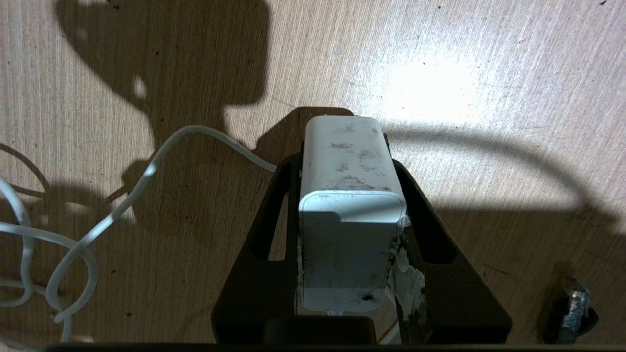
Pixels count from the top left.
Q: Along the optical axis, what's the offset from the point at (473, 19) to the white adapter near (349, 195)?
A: -1.4 inches
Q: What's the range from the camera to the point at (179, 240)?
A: 6.1 inches
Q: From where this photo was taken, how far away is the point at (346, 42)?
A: 5.0 inches
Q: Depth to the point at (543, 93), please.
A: 5.2 inches
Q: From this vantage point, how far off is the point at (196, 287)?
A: 6.4 inches
